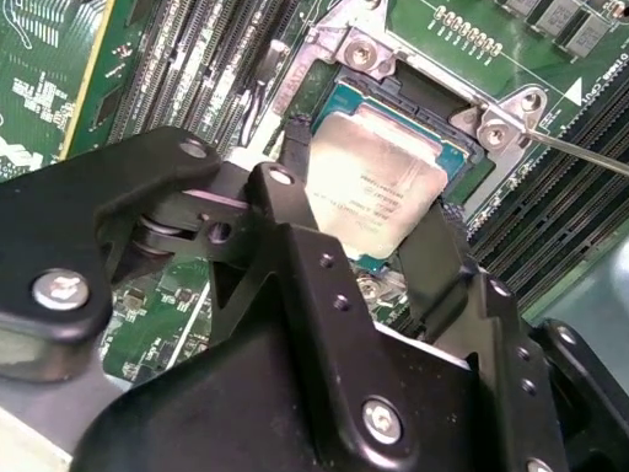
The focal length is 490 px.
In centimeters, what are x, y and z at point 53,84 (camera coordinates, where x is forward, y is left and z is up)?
(14.4, 7.7, 4.5)

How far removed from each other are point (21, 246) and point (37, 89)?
10.3cm

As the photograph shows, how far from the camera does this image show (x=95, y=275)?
0.066 metres

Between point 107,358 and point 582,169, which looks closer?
point 582,169

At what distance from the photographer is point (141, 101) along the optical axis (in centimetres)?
14.2

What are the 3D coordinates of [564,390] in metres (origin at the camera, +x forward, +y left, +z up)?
(0.103, -0.054, -0.033)

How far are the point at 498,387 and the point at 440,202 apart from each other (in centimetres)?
7.8

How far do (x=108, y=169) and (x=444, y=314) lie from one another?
0.281 ft

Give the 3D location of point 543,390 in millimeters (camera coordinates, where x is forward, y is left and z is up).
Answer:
(85, -40, -27)

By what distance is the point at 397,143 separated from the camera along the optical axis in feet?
0.455

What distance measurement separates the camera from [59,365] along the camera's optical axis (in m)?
0.061

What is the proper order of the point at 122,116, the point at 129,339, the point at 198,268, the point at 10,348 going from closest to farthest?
the point at 10,348 < the point at 122,116 < the point at 198,268 < the point at 129,339

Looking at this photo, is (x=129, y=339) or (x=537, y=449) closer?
(x=537, y=449)

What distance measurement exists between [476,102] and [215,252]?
0.274ft

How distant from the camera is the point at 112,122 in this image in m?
0.143

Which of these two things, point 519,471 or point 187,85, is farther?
point 187,85

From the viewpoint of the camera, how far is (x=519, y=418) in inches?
2.97

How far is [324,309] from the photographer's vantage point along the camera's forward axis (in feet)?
0.245

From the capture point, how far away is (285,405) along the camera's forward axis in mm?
66

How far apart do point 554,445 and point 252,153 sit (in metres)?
0.089

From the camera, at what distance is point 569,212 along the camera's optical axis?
0.523ft

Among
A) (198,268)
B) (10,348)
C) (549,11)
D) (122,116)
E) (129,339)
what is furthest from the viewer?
(129,339)

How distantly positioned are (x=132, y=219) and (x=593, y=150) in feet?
0.442
